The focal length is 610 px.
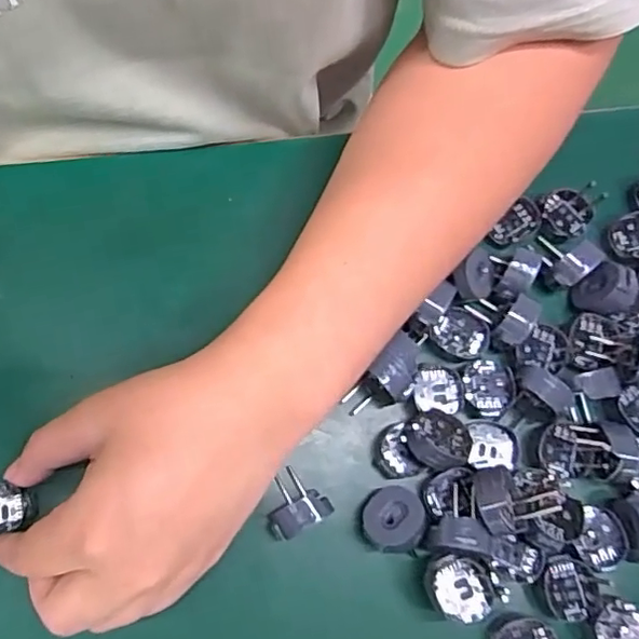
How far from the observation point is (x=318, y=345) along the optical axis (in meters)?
0.256

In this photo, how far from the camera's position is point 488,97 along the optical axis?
0.946ft

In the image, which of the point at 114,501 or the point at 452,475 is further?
the point at 452,475

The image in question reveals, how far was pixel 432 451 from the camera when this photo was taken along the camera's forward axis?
0.299 meters

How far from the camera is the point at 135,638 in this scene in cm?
27.8

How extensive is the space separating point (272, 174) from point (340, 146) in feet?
0.133

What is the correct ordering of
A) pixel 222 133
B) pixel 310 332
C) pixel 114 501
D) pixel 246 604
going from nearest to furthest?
pixel 114 501 → pixel 310 332 → pixel 246 604 → pixel 222 133

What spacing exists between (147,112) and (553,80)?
19.5cm

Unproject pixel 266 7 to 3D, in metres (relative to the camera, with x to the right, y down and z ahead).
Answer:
(-0.024, -0.128, 0.248)

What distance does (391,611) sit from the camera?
29.7cm

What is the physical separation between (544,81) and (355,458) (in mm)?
198

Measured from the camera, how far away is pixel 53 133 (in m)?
0.314

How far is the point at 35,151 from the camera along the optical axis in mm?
330

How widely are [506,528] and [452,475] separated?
3.6 cm

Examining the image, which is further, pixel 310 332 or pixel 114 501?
pixel 310 332

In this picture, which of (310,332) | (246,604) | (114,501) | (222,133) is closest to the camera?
(114,501)

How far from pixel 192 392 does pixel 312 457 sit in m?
0.091

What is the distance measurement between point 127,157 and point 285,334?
0.564 ft

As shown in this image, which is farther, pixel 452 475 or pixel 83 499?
pixel 452 475

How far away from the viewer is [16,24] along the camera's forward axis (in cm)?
23.6

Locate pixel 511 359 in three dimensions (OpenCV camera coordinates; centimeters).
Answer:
(9.3, 2.1, 33.0)

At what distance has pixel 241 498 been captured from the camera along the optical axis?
254 mm

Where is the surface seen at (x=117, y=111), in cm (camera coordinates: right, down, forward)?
(-10.6, -10.8, 30.2)
